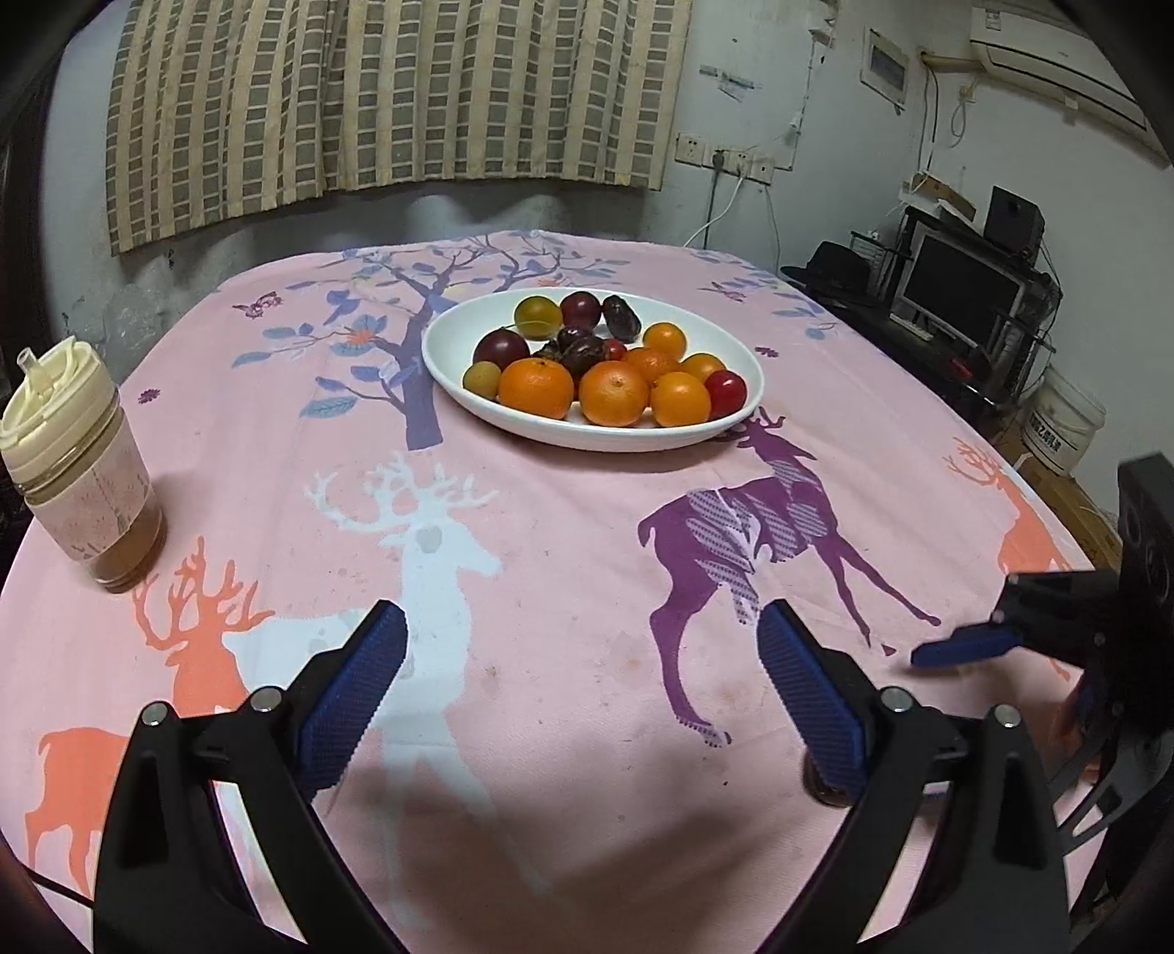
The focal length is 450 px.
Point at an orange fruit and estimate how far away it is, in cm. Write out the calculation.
Location: (536, 385)
Edge pixels: (501, 376), (574, 396)
Size in the image = √((574 − 501)² + (396 − 376)²) = 76 px
Actual size ≈ 4.5 cm
Distance from the camera = focal length × actual size / size in the image = 450 × 4.5 / 76 = 26.6 cm
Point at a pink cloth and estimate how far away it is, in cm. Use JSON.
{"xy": [536, 789], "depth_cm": 13.1}
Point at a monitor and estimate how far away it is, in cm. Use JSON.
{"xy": [947, 299], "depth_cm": 103.0}
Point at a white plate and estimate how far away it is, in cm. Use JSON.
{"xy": [450, 339], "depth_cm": 33.2}
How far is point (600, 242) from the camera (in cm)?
67.9
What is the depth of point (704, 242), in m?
1.141
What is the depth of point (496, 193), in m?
0.926
